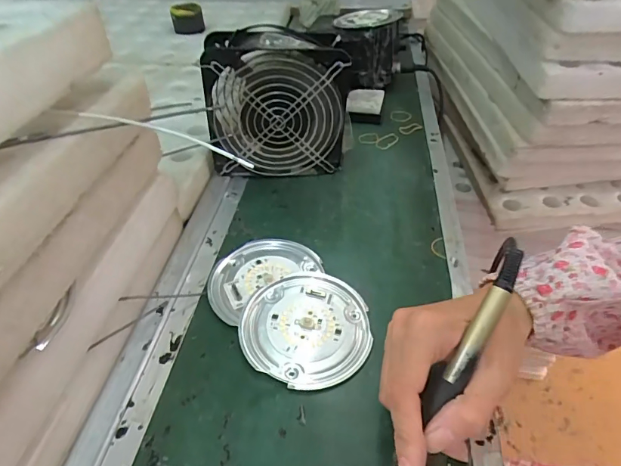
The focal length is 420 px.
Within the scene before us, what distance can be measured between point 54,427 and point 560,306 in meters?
0.325

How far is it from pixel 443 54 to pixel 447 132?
0.172 meters

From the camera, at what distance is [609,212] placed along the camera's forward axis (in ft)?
2.192

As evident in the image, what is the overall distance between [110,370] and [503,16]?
0.685m

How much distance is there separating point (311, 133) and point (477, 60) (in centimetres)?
42.9

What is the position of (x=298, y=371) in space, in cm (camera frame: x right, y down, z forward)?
(-0.9, 10.5, 31.8)

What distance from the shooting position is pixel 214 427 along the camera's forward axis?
0.961ft

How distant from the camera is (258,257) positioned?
0.405 metres

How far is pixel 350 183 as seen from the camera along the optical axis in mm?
496

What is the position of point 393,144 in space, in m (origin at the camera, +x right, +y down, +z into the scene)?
(0.112, -0.119, 0.565)

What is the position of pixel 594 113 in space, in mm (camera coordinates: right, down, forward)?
(366, -154, 542)

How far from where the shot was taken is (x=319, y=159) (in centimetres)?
49.7

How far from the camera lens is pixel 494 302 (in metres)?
0.240

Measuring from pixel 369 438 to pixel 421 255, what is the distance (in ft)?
0.616

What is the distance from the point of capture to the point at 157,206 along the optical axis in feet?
1.226

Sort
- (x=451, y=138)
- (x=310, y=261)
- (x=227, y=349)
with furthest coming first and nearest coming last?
(x=451, y=138) > (x=310, y=261) > (x=227, y=349)

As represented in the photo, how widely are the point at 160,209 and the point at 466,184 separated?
0.581m

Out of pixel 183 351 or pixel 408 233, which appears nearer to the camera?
pixel 183 351

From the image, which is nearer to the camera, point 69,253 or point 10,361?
point 10,361

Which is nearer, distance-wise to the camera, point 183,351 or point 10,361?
point 10,361

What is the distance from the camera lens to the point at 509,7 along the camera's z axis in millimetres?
604

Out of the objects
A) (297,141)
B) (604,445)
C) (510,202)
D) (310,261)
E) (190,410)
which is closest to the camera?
(190,410)

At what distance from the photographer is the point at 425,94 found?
0.679 meters
